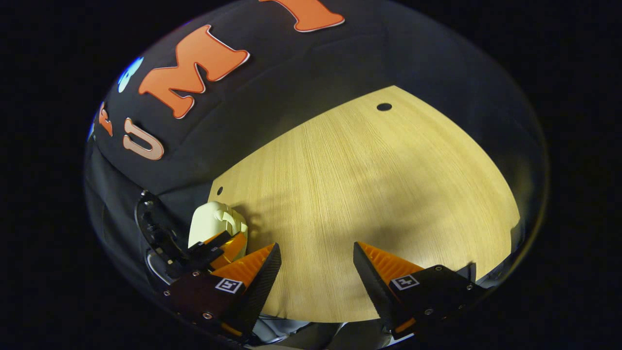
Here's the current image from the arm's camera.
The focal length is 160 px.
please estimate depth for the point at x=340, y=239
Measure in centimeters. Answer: ~30.7 centimeters
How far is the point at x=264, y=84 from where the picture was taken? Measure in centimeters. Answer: ~39.7 centimeters
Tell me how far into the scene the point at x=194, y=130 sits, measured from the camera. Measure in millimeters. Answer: ~460 millimeters
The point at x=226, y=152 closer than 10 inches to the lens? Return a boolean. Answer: false
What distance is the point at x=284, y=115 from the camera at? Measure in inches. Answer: ~20.9 inches
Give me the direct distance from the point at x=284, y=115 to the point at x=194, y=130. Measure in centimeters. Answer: ~36.5 centimeters
